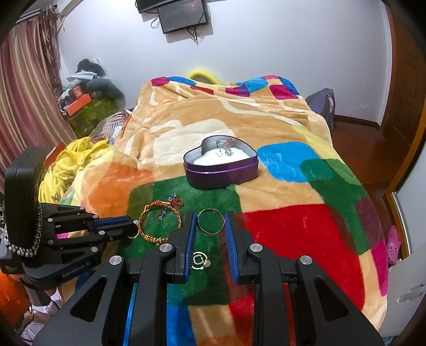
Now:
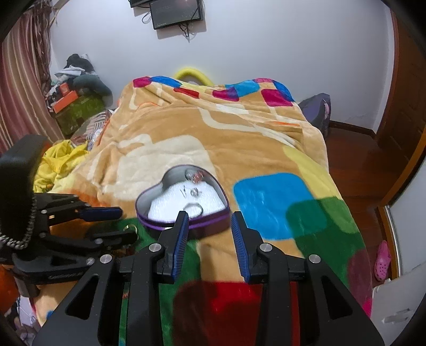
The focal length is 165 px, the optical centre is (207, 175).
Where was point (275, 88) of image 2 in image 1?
[281, 83]
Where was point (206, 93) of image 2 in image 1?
[219, 90]
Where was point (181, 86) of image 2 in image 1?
[196, 84]
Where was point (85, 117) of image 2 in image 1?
[100, 118]
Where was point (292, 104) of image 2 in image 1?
[297, 96]
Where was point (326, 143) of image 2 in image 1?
[333, 136]
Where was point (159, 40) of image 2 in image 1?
[169, 44]
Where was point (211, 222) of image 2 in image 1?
[246, 167]
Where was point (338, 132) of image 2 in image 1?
[344, 126]
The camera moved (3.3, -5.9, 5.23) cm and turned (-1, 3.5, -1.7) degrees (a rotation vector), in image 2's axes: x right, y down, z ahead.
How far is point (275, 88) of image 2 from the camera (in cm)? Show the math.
In image 1: (281, 83)
Lens distortion: too large to triangulate
Depth ~ 56.1 cm
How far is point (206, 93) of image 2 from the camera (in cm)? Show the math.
In image 1: (219, 90)
Lens distortion: too large to triangulate
Depth ~ 66.0 cm
